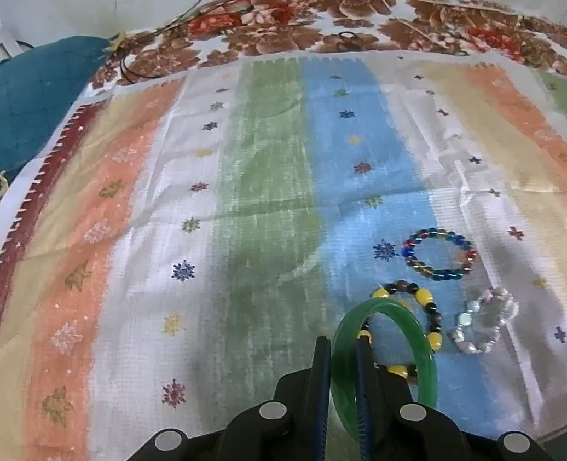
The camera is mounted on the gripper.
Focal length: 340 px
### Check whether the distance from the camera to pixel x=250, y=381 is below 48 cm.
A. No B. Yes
B

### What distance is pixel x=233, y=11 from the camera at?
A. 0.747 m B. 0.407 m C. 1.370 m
A

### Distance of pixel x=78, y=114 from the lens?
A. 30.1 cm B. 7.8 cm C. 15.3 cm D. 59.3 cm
D

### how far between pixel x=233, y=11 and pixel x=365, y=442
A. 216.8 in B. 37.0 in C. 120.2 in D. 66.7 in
B

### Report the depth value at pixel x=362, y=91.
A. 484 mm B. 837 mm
A

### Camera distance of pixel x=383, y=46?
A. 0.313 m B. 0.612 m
B

